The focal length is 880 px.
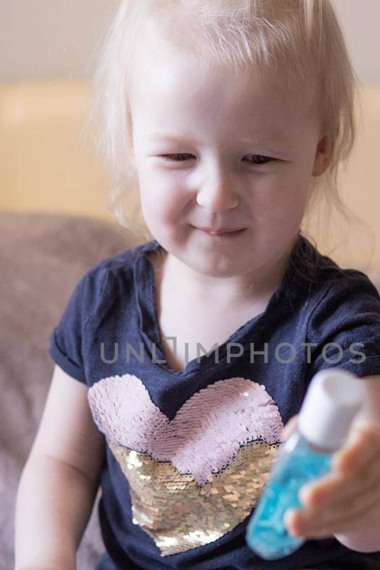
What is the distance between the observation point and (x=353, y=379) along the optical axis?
432mm

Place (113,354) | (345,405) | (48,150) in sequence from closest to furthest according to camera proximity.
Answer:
1. (345,405)
2. (113,354)
3. (48,150)

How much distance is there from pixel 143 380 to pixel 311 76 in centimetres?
32

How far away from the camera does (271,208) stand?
0.73 metres

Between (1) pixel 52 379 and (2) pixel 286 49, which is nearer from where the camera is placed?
(2) pixel 286 49

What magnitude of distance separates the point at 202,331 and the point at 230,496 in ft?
0.51

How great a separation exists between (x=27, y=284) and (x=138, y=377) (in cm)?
51

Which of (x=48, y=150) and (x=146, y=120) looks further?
(x=48, y=150)

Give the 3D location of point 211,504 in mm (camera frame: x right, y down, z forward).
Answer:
(20, 204, 808)

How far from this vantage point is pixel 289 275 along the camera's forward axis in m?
0.82

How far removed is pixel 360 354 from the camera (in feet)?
2.35

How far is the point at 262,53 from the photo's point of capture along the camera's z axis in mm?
711

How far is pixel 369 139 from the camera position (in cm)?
152

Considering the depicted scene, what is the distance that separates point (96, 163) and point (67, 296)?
10.6 inches

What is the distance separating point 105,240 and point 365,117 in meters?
0.45

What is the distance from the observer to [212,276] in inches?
31.4

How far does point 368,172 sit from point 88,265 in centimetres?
51

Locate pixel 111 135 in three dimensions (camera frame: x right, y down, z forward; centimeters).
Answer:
(-8, -15, 88)

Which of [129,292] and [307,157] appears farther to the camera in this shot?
[129,292]

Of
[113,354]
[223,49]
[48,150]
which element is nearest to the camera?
[223,49]

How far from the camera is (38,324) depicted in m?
1.24

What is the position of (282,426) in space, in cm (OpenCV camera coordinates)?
(8, 13, 77)

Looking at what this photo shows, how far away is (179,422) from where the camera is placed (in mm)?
820
